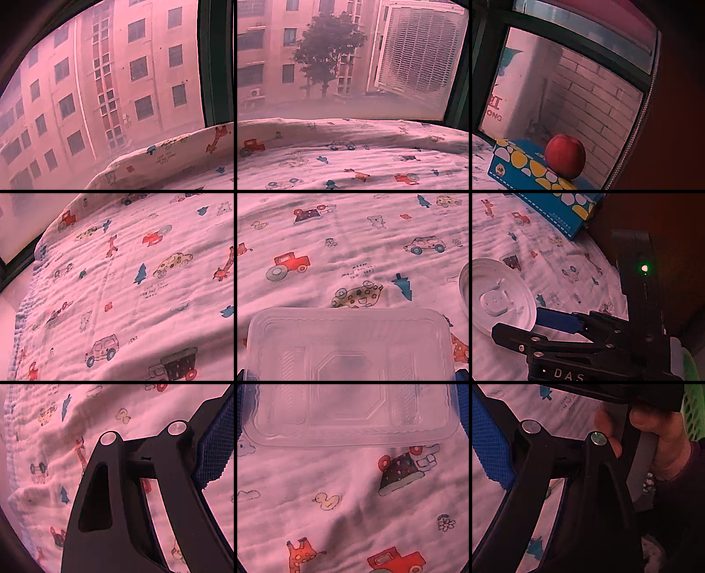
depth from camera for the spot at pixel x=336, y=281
It's about 0.256 m away.
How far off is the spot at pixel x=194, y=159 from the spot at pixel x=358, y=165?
About 0.279 m apart.
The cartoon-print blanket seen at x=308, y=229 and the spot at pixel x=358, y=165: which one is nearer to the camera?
The cartoon-print blanket seen at x=308, y=229, it seems.
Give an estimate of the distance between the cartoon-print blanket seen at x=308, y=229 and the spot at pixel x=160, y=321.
Best guess: 0.187 m.
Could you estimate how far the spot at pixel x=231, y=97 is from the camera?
Looks like 0.330 m.
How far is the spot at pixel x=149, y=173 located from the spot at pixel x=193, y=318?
About 0.314 m.
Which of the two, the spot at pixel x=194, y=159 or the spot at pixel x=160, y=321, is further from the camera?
The spot at pixel x=194, y=159 is further away.
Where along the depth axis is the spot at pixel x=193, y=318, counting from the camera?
Estimated at 0.213 m.
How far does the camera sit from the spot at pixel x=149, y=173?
It's 0.318 m away.
